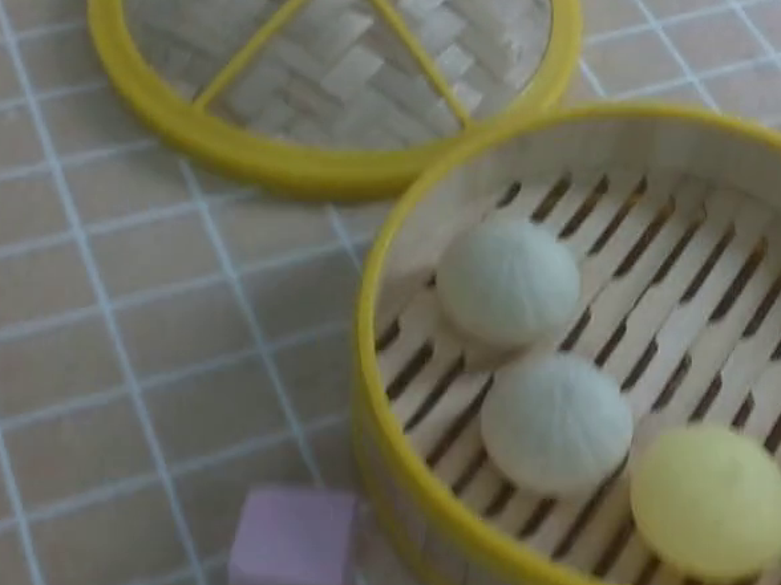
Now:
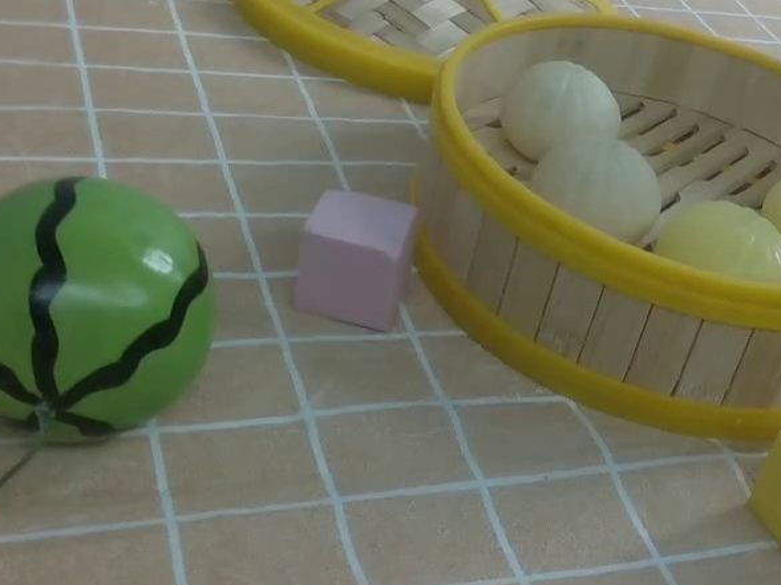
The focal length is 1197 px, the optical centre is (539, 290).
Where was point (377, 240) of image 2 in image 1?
[318, 571]
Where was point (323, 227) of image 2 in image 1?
[259, 560]
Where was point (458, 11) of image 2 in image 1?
[376, 66]
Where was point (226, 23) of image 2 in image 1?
[106, 125]
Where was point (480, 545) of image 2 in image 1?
out of view
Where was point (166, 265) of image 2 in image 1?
out of view
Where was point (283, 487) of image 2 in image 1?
out of view
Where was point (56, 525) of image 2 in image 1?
out of view
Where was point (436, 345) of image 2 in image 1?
out of view
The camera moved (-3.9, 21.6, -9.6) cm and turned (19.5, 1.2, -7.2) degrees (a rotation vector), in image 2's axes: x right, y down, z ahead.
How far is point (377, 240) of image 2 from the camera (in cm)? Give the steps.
Match in image 1: (318, 571)
Lens distortion: small
Without the rotation = (318, 571) rotated by (-19.5, -1.2, 7.2) degrees = (189, 1021)
Disparity in y = 1021 - 240 = 781 px
Pixels from centre = 1021 - 290 = 731 px
Depth = (focal length × move down - pixels from centre × move ahead) / disparity = (1197 × 21.6 - 731 × (-9.6)) / 781 = (25855.2 - (-7017.6)) / 781 = 32872.8 / 781 = 42.1 cm
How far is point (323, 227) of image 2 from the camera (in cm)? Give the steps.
Match in image 1: (259, 560)
Lens distortion: small
Without the rotation = (259, 560) rotated by (-19.5, -1.2, 7.2) degrees = (124, 998)
Disparity in y = 998 - 227 = 771 px
Pixels from centre = 998 - 290 = 708 px
Depth = (focal length × move down - pixels from centre × move ahead) / disparity = (1197 × 21.6 - 708 × (-9.6)) / 771 = (25855.2 - (-6796.8)) / 771 = 32652 / 771 = 42.4 cm
